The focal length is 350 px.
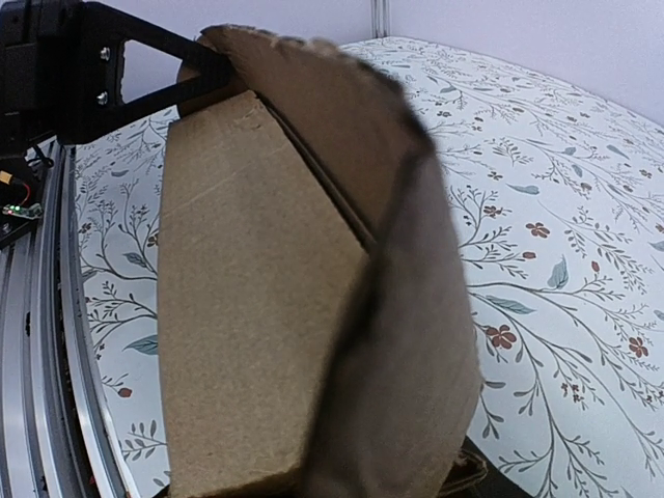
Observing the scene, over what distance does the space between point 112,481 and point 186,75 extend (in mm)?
207

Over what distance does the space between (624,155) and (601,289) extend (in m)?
0.23

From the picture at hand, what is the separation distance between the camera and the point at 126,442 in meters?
0.13

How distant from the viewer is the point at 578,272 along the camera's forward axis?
185 millimetres

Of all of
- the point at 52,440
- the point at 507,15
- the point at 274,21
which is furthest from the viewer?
the point at 274,21

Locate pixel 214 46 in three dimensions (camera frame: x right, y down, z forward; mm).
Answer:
(-59, -99, 149)

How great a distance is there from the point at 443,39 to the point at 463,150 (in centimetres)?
50.6

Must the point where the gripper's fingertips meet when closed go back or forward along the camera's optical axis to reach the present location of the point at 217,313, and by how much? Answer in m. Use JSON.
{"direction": "back", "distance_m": 0.029}

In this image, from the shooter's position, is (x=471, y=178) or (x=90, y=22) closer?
(x=90, y=22)

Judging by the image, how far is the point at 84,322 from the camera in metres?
0.19

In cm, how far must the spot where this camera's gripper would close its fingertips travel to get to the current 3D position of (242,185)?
7.4

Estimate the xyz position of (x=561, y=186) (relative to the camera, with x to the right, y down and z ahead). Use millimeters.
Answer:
(191, -51, 251)

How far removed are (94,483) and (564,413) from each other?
0.23m

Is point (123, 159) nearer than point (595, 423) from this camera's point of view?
No

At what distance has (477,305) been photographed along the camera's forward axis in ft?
0.58

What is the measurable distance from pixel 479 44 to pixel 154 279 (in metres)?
0.69

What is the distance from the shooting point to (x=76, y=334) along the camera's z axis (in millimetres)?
185

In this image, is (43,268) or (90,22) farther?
(43,268)

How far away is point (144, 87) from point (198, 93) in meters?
0.48

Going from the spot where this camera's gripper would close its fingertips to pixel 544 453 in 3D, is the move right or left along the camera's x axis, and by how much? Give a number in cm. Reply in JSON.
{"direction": "right", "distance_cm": 8.9}

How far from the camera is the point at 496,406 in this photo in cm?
13.6

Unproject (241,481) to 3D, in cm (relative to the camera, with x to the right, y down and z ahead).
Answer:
(-1.3, 3.4, 4.2)

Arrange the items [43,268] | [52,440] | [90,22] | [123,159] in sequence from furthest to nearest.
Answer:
[123,159] > [43,268] > [52,440] > [90,22]

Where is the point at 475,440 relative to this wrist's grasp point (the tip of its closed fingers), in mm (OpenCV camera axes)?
(59, 29, 33)

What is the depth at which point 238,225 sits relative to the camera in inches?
3.21

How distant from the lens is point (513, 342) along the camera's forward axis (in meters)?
0.16

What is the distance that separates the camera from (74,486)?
115 millimetres
